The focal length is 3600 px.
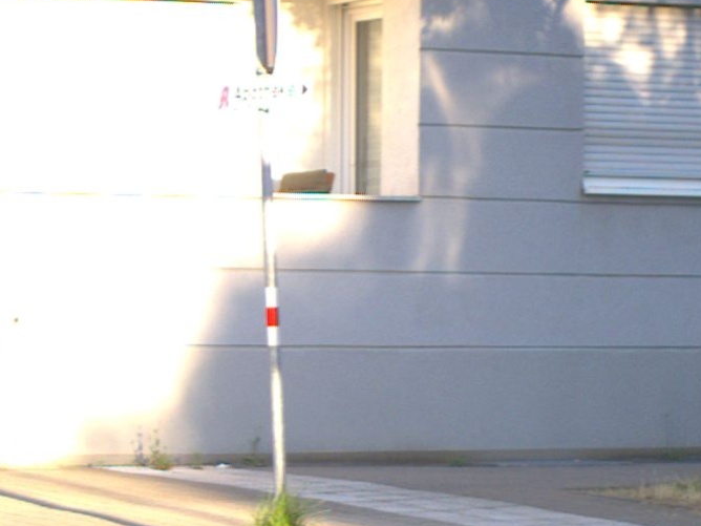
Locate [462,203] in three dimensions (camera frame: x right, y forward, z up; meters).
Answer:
(0.76, 24.57, 0.40)

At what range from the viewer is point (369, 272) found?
2410 centimetres

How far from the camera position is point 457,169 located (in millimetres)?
24555

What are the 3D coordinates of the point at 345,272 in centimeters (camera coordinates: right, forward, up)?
(-3, 2408, -6)

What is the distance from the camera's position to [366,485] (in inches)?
930

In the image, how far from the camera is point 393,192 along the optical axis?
25838 mm

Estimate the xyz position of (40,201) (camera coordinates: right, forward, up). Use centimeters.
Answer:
(-213, 2462, 42)

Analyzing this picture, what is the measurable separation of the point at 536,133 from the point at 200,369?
3077 mm

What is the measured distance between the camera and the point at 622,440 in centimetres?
2520

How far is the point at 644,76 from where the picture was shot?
83.7ft

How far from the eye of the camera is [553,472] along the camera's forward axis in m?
25.0

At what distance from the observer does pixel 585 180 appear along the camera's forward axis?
2504 cm

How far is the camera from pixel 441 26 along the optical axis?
24581mm
